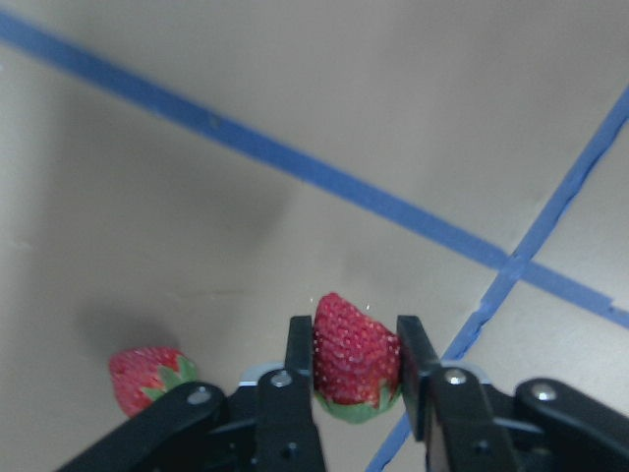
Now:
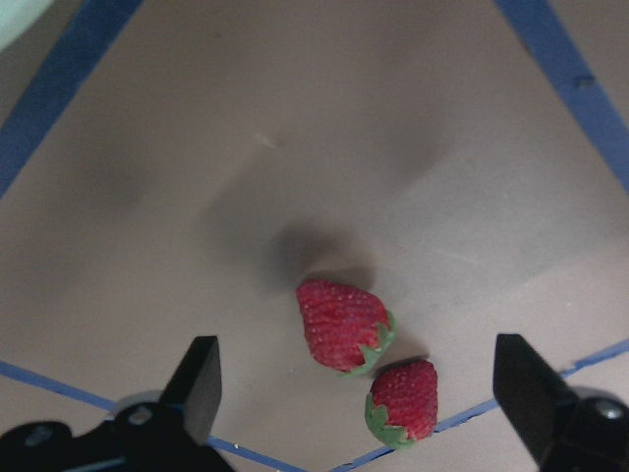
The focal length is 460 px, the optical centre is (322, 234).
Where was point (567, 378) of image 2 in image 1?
[501, 387]
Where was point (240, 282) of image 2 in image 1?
[78, 358]
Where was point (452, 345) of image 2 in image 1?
hidden
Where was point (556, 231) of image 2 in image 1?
[351, 217]
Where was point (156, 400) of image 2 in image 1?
on the gripper
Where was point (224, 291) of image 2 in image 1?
[69, 372]
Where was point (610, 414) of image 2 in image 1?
on the gripper
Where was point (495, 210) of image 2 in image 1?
[274, 214]
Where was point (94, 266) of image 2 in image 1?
out of view
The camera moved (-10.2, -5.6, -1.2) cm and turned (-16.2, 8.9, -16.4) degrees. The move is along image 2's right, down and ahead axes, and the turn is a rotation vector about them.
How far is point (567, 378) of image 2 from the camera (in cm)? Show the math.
Match in image 1: (501, 387)
Lens distortion: small
With the camera's turn undone = (501, 387) rotated by (16.2, -8.9, 16.4) degrees = (388, 280)
Shift in x = 388 − 567 = -179 px
Pixels from centre = 388 − 322 = 66 px
Depth = (focal length × move right − pixels from centre × move ahead) / shift = (460 × (-10.2) − 66 × (-1.2)) / (-179) = (-4692 − (-79.2)) / (-179) = -4612.8 / (-179) = 25.8 cm
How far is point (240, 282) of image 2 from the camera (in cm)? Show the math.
Match in image 1: (78, 358)
Lens distortion: small
With the camera's turn undone = (78, 358) rotated by (16.2, -8.9, 16.4) degrees = (-27, 142)
Shift in x = -27 − 240 = -267 px
Pixels from centre = -27 − 322 = -349 px
Depth = (focal length × move right − pixels from centre × move ahead) / shift = (460 × (-10.2) − (-349) × (-1.2)) / (-267) = (-4692 − 418.8) / (-267) = -5110.8 / (-267) = 19.1 cm
